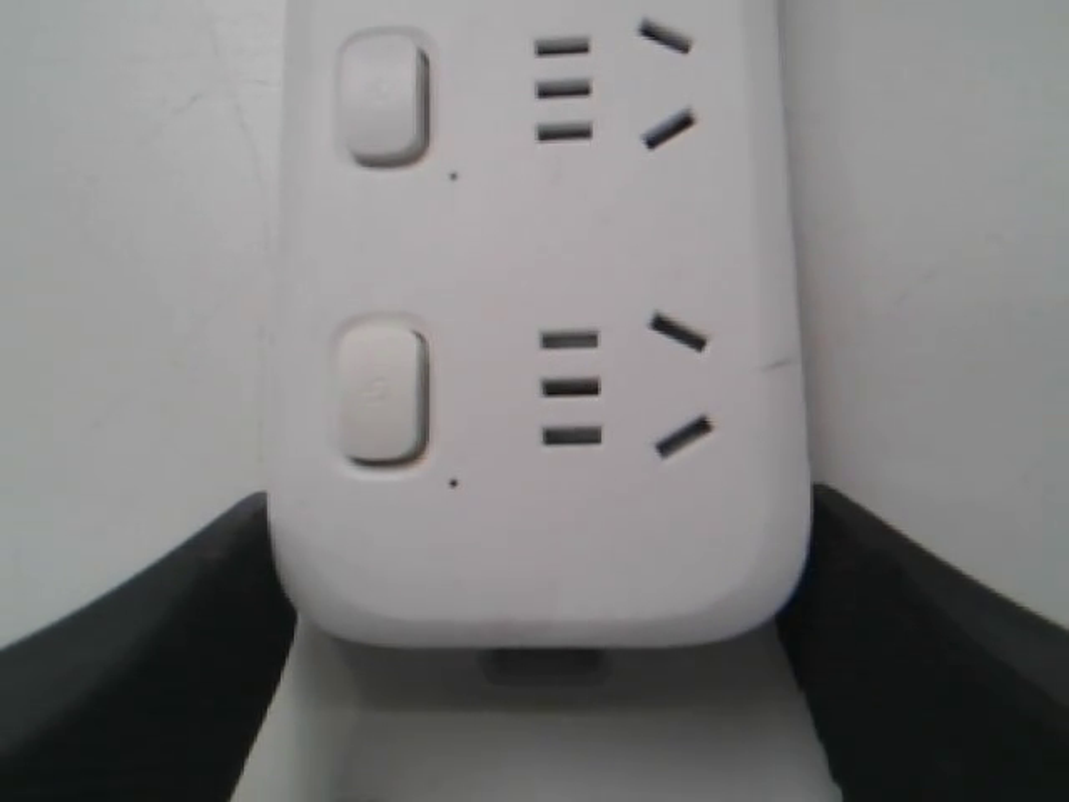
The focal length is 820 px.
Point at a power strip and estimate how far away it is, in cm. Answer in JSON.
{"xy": [537, 443], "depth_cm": 9.4}
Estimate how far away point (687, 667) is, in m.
0.125
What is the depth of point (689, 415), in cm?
9.4
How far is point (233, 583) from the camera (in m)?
0.094
